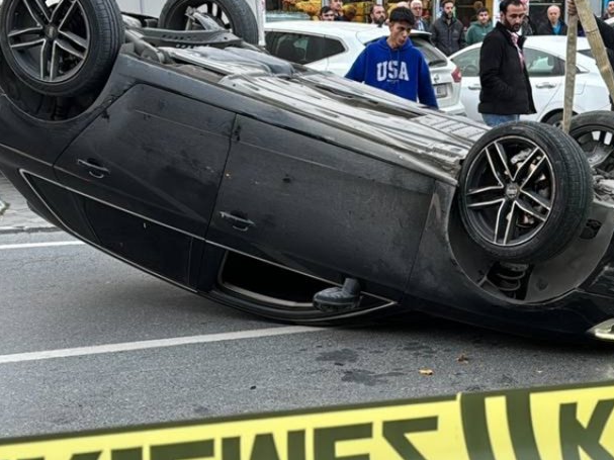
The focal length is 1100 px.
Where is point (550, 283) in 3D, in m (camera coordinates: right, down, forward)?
(1.09, 0.24, 4.85)

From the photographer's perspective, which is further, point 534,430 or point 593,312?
point 593,312

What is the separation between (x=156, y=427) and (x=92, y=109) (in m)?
3.37

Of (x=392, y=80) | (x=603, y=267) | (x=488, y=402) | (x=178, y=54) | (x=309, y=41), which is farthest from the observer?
(x=309, y=41)

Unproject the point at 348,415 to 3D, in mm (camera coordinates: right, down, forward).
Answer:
(90, 401, 2374)

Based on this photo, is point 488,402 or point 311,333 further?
point 311,333

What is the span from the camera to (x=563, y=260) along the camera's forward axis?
4.83 meters

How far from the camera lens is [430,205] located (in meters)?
4.88

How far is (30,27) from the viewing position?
18.2ft

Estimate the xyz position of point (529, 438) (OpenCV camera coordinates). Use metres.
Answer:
(0.51, 0.48, 2.49)

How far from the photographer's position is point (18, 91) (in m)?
5.67

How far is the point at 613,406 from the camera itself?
2538mm

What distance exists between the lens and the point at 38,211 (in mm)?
6080

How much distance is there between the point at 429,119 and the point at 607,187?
3.40 ft

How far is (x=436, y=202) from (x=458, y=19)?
1702cm

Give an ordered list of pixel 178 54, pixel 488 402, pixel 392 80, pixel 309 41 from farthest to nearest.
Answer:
pixel 309 41 > pixel 392 80 > pixel 178 54 > pixel 488 402

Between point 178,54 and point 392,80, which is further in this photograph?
point 392,80

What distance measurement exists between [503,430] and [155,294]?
14.0 feet

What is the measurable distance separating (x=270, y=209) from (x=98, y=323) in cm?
137

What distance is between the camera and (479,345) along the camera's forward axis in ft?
17.5

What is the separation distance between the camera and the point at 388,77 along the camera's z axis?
7553mm

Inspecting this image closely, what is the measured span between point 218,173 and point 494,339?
1579 mm

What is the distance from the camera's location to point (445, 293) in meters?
4.98
